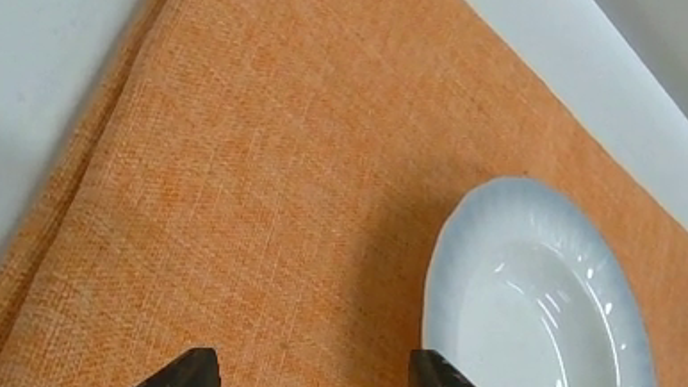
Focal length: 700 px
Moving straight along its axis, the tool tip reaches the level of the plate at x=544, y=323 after 13 cm.
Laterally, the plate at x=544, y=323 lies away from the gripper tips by 11 cm right.
